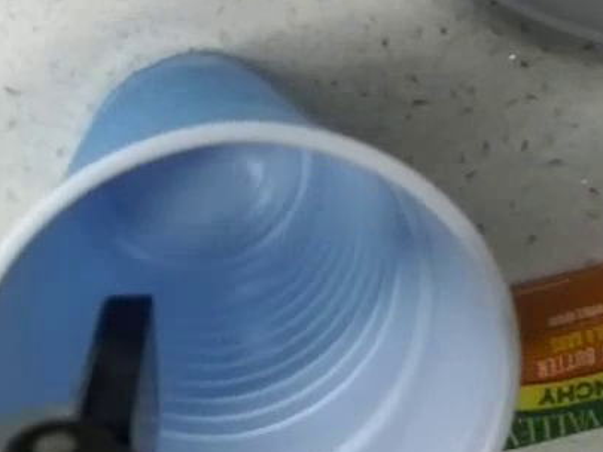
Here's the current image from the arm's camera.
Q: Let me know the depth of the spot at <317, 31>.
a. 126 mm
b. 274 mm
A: b. 274 mm
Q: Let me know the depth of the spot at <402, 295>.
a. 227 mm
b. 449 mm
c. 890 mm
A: a. 227 mm
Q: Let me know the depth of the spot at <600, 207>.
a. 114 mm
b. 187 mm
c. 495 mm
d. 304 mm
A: d. 304 mm
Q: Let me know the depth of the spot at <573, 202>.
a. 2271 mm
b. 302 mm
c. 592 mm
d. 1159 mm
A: b. 302 mm
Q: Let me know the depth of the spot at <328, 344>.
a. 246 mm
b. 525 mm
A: a. 246 mm
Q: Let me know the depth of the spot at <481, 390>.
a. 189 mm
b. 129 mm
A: a. 189 mm
